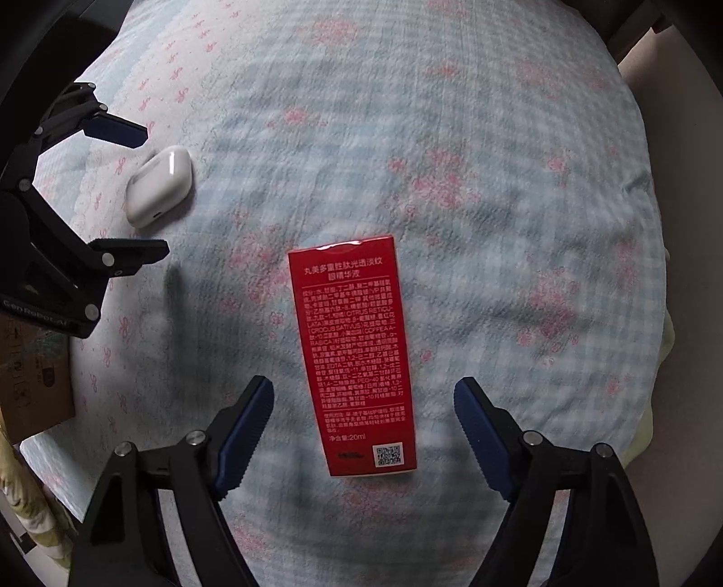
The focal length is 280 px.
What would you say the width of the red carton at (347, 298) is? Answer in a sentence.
The estimated width of the red carton at (347, 298) is 0.039 m.

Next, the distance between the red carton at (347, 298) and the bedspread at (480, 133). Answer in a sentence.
The distance of the red carton at (347, 298) from the bedspread at (480, 133) is about 0.135 m.

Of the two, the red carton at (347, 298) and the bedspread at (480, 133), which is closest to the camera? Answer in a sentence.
Of the red carton at (347, 298) and the bedspread at (480, 133), the one in front from the camera's view is the red carton.

